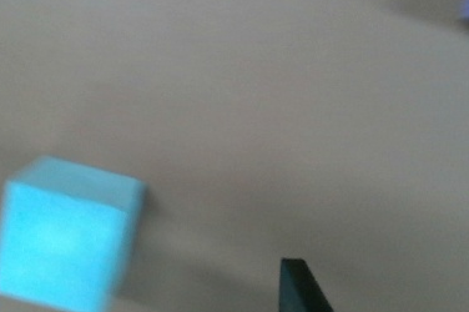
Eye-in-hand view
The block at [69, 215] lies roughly 8.9 cm from the fingertips.
